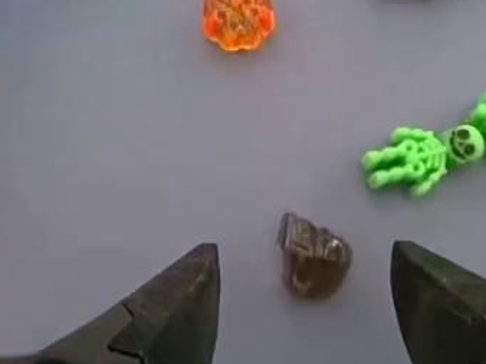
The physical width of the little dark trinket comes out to 19 mm.
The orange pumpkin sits 143 mm from the camera.
